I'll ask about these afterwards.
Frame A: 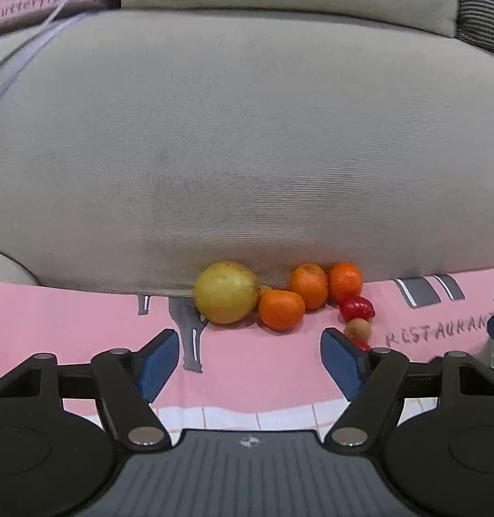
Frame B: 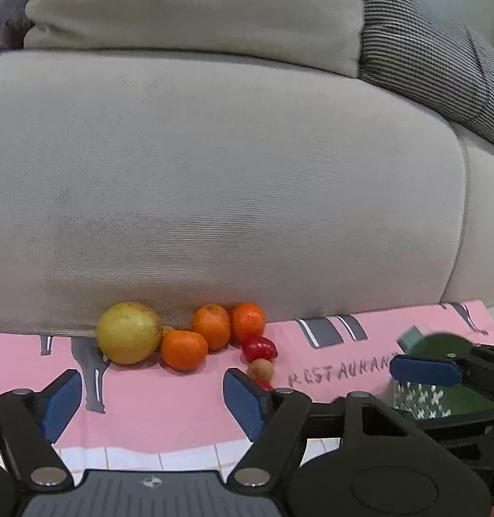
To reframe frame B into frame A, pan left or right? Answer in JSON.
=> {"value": "left"}
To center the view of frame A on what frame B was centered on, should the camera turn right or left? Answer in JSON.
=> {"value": "right"}
